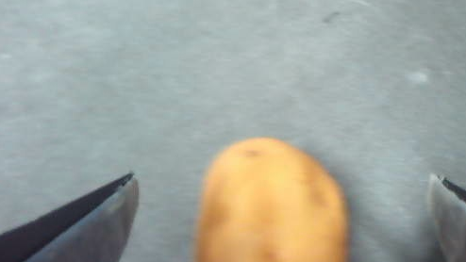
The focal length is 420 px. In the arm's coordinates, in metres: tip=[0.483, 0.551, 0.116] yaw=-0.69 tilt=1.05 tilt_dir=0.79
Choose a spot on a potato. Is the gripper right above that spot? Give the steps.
Potato: at (270, 232)
Spot straight below the gripper: (277, 221)
Error right in the picture ~ -0.002 m
Error up in the picture ~ -0.003 m
Picture right, in the arm's axes = (cos(yaw), sin(yaw)) = (cos(-0.69), sin(-0.69)) = (0.771, -0.637)
Picture up, in the arm's axes = (-sin(yaw), cos(yaw)) = (0.637, 0.771)
Move = error right * picture right + error up * picture up = -0.002 * (0.771, -0.637) + (-0.003) * (0.637, 0.771) = (-0.003, -0.001) m
New position = tip + move = (0.483, 0.551) + (-0.003, -0.001) = (0.480, 0.550) m
Distance to move = sqrt((-0.003)**2 + (-0.001)**2) = 0.003 m
Lined up (within 0.02 m)? 0.003 < 0.02, so yes
